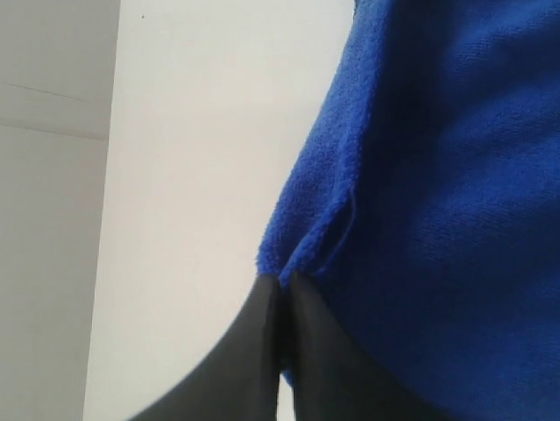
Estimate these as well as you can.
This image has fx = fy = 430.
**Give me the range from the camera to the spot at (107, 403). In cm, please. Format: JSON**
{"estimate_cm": 37.5}

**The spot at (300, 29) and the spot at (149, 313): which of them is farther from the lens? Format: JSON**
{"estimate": "spot at (149, 313)"}

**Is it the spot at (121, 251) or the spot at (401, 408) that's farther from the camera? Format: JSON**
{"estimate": "spot at (121, 251)"}

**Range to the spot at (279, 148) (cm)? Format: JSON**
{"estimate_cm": 25.9}

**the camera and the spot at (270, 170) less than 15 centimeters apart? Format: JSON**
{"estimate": false}

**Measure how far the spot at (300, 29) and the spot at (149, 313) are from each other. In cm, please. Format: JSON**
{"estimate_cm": 23.3}

